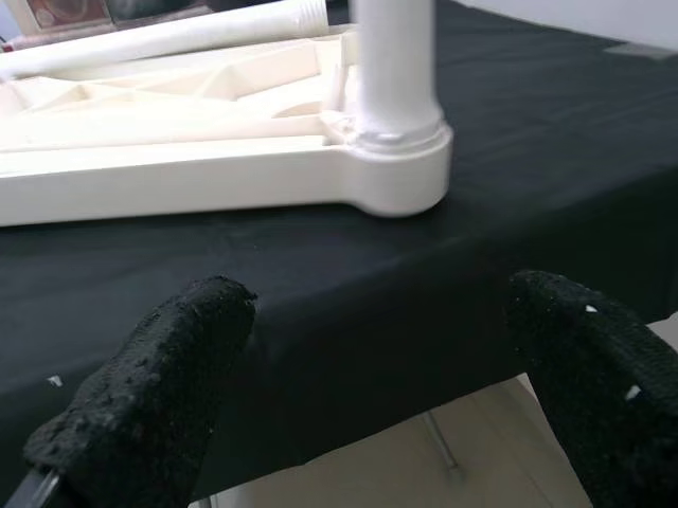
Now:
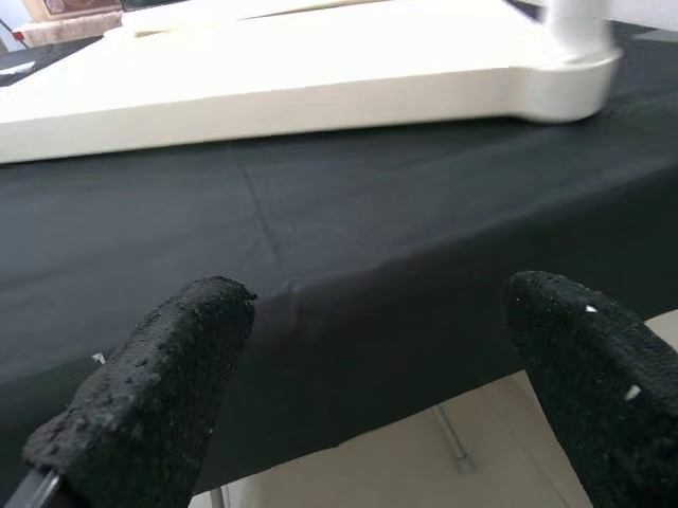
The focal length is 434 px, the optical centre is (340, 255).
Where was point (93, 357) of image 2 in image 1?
[50, 379]
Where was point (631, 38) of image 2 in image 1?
[602, 52]
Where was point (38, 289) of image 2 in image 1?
out of view
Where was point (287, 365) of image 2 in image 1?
[249, 386]
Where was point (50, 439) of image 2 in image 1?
on the gripper
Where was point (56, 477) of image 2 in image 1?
on the gripper
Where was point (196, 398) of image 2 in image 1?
on the gripper
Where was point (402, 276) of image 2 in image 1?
[362, 296]
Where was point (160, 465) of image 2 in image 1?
on the gripper
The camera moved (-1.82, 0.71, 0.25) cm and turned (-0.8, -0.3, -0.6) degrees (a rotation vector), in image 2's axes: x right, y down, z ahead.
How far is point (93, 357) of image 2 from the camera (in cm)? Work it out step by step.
Match in image 1: (50, 379)
Lens distortion: small
Without the rotation = (50, 379) rotated by (0.8, 0.3, 0.6) degrees = (53, 369)
Disparity in x = 53 - 93 = -40 px
Pixels from centre = 53 - 340 = -287 px
Depth = (focal length * move right - pixels from centre * move ahead) / disparity = (434 * (-1.82) - (-287) * 0.25) / (-40) = (-789.88 - (-71.75)) / (-40) = -718.13 / (-40) = 18.0 cm
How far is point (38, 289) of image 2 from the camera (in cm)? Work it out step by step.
Match in image 1: out of view, so can't triangulate
Depth by eye ~ 21.7 cm
